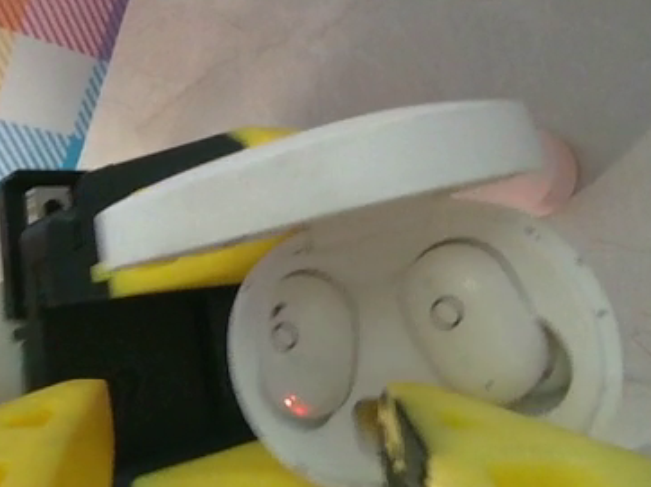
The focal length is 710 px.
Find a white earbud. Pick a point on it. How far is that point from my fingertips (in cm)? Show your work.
Where the fingertips would meet: pixel (245, 418), depth ≈ 9.3 cm
White earbud: pixel (481, 336), depth ≈ 9.2 cm
Ahead = object depth - fingertip depth = 9.2 - 9.3 = -0.1 cm
Right of the fingertips ≈ 3.1 cm
Down from the fingertips ≈ -1.1 cm
Straight-line distance = sqrt(ahead^2 + right^2 + down^2) = sqrt((-0.1)^2 + 3.1^2 + (-1.1)^2) = 3.3 cm
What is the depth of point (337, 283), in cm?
10.7
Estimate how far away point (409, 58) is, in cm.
39.8
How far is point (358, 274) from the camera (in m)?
0.10
